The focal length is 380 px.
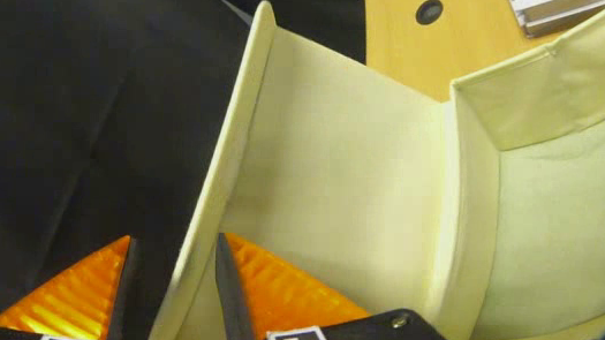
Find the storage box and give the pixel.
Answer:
(560, 214)

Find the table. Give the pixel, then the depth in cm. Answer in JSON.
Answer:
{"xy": [453, 6], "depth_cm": 54.7}

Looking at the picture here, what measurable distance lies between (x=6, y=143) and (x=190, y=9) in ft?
1.742

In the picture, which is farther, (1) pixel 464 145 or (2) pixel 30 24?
(2) pixel 30 24

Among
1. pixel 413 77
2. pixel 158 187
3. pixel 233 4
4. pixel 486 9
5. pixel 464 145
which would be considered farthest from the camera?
pixel 233 4

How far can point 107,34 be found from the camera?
2.013 feet

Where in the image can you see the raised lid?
(314,181)

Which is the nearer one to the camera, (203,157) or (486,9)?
(486,9)

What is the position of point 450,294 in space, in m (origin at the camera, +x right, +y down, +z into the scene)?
(0.113, 0.105, 0.244)

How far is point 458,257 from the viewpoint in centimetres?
25.3

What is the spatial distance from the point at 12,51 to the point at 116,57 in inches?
8.21

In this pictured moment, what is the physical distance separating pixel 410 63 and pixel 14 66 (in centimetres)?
68.3

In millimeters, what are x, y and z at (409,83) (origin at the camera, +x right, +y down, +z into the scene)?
(180, -146, 585)

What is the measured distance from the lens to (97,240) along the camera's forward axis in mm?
582

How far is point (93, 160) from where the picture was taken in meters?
0.589

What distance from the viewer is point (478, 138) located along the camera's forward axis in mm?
308

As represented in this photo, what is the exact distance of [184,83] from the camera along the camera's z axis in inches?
28.94

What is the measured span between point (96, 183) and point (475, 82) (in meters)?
0.595

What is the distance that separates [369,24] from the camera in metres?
0.717

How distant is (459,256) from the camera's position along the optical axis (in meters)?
0.254
